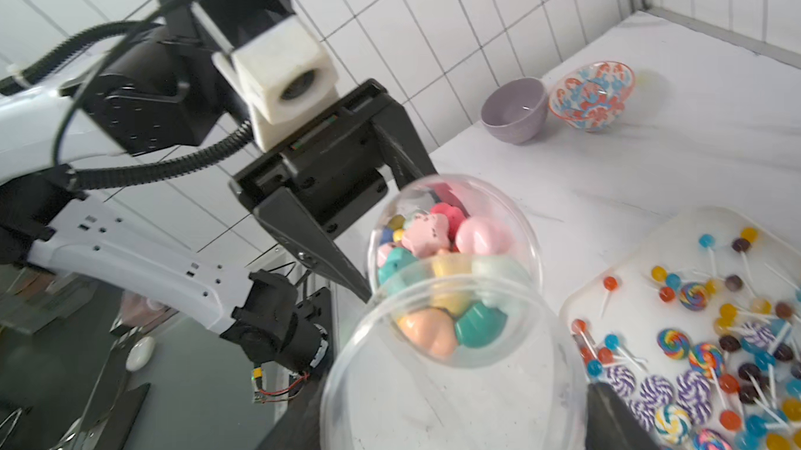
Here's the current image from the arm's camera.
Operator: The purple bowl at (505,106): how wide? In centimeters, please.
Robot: Around 11.3 cm across.
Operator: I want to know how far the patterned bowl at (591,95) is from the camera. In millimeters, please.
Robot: Its depth is about 623 mm.
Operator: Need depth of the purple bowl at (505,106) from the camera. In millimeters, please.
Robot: Maybe 679 mm.
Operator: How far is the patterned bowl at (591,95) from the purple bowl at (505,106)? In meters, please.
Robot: Around 0.142 m, point to point.
